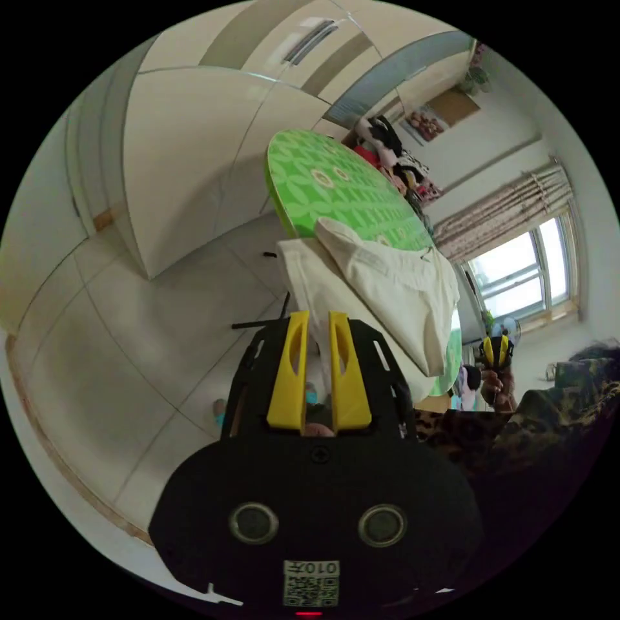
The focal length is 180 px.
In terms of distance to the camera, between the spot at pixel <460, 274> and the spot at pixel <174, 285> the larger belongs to the spot at pixel <460, 274>.
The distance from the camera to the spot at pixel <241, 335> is 1.3 metres.
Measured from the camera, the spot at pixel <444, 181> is 1.7 metres away.
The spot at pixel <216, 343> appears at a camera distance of 1.2 metres.
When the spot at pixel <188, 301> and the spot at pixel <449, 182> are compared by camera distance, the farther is the spot at pixel <449, 182>.
